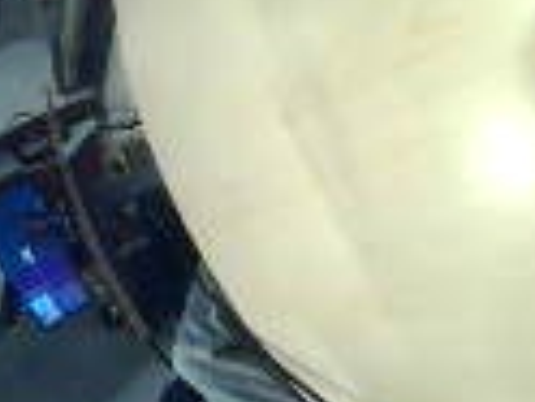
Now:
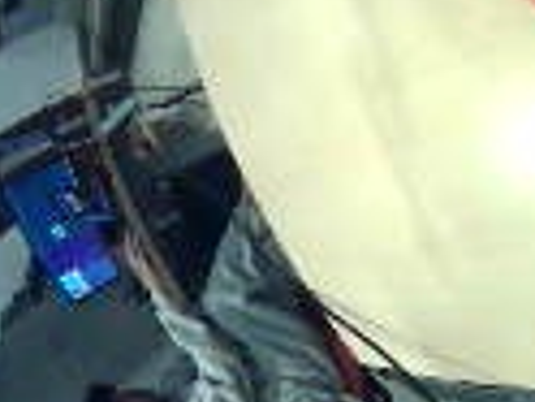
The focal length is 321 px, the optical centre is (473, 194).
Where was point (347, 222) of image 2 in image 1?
[283, 266]
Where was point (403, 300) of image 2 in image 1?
[352, 351]
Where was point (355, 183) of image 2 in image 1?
[286, 224]
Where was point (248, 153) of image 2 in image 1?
[182, 189]
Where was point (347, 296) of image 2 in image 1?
[295, 343]
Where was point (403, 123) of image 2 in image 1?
[327, 154]
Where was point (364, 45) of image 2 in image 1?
[281, 64]
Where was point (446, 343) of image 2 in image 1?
[404, 397]
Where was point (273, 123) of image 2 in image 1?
[203, 155]
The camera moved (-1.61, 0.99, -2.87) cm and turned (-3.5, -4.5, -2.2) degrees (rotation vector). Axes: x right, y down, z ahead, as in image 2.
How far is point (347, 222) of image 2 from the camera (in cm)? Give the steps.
Same point in image 1: (283, 266)
Lens distortion: too large to triangulate
Depth ≈ 22.6 cm
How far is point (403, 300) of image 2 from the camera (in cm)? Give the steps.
Same point in image 1: (352, 351)
Lens distortion: too large to triangulate
Depth ≈ 23.9 cm
